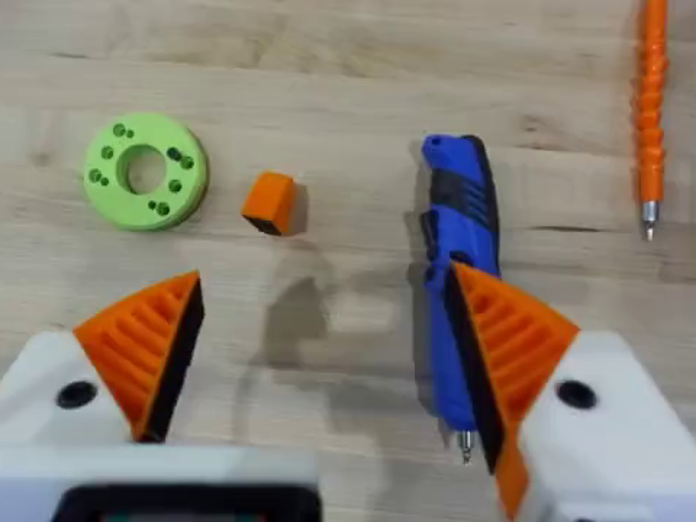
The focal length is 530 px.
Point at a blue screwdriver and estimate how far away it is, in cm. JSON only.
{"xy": [460, 218], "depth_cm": 36.3}
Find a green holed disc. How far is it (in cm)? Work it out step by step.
Location: (154, 210)
Edges: (84, 171), (206, 171)
Apparent size = 206 - 84 = 122 px
True size ≈ 9.0 cm
Depth = focal length · true size / apparent size = 530 · 9.0 / 122 = 39.1 cm
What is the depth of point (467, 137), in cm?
37.2
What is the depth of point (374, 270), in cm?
39.9
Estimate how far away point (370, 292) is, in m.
0.398
